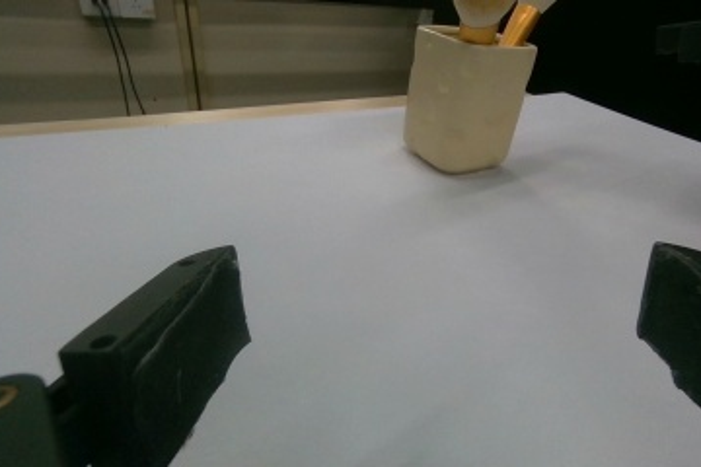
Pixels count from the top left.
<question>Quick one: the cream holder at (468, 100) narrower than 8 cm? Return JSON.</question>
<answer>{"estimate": false}</answer>
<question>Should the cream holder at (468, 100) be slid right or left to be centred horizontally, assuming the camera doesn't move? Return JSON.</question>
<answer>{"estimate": "left"}</answer>
